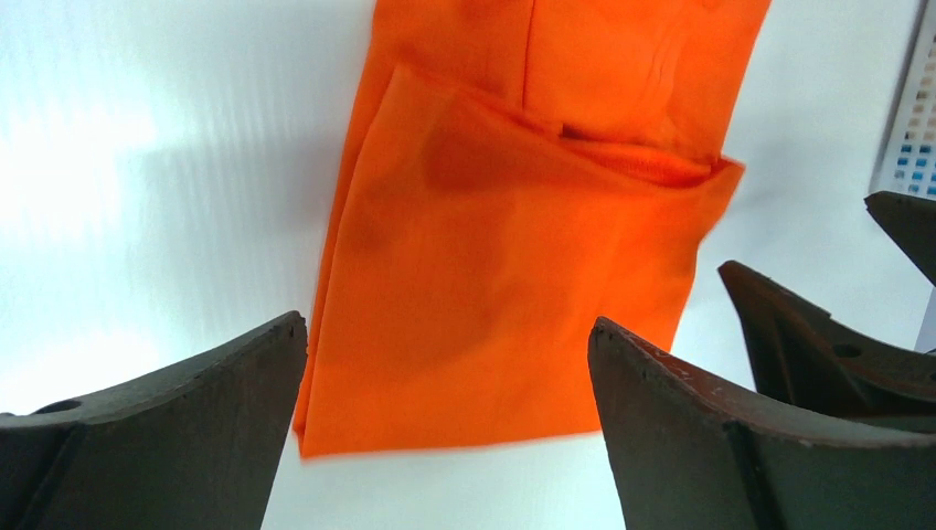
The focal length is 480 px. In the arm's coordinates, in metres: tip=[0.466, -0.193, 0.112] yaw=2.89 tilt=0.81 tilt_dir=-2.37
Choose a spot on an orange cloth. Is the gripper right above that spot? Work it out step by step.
Orange cloth: at (538, 179)
Where the gripper would land: (370, 272)
Offset right in the image ≈ 0.084 m
Offset up in the image ≈ 0.041 m
Image right, in the arm's axes = (cos(yaw), sin(yaw)) = (cos(2.89), sin(2.89)) = (-0.969, 0.249)
Image up, in the arm's axes = (-sin(yaw), cos(yaw)) = (-0.249, -0.969)
Move = offset right · image right + offset up · image up = 0.084 · (-0.969, 0.249) + 0.041 · (-0.249, -0.969) = (-0.092, -0.019) m
Target = tip + move = (0.466, -0.193) + (-0.092, -0.019) = (0.374, -0.212) m
Distance to move = √((-0.092)² + (-0.019)²) = 0.094 m
Lined up (within 0.02 m)? 0.094 ≥ 0.02, so no
